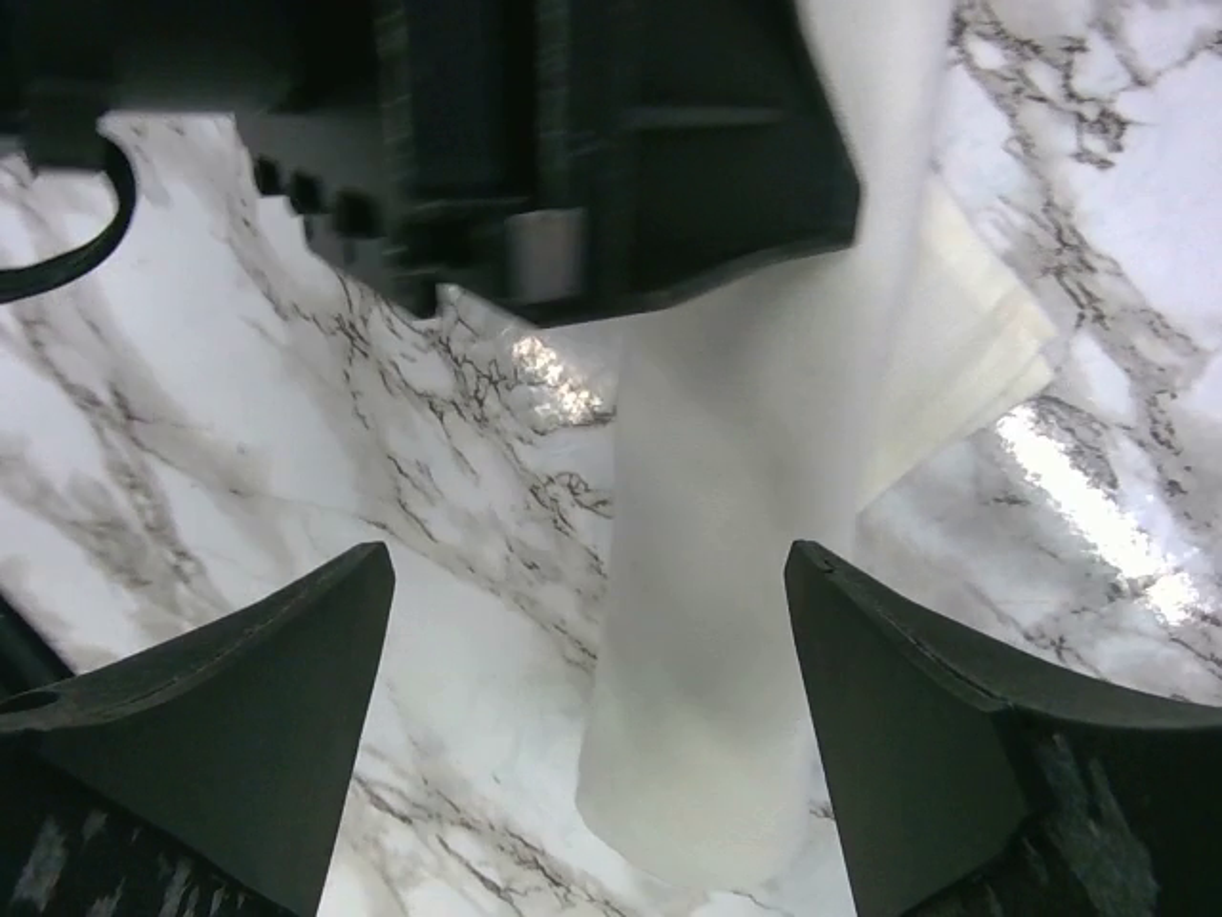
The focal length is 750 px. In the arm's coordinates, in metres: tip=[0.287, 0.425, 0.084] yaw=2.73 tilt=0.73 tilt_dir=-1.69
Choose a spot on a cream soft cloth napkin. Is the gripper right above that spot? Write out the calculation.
Cream soft cloth napkin: pixel (749, 453)
Spot straight below the gripper: (648, 496)
Error right in the picture ≈ 0.027 m
Error up in the picture ≈ 0.013 m
Picture right, in the arm's axes = (cos(yaw), sin(yaw)) = (cos(2.73), sin(2.73)) = (-0.916, 0.400)
Picture up, in the arm's axes = (-sin(yaw), cos(yaw)) = (-0.400, -0.916)
Move = error right × picture right + error up × picture up = 0.027 × (-0.916, 0.400) + 0.013 × (-0.400, -0.916) = (-0.030, -0.001) m
Goal = tip + move = (0.287, 0.425) + (-0.030, -0.001) = (0.257, 0.424) m
Length of the move = √((-0.030)² + (-0.001)²) = 0.030 m
Lined up (within 0.02 m)? 0.030 ≥ 0.02, so no
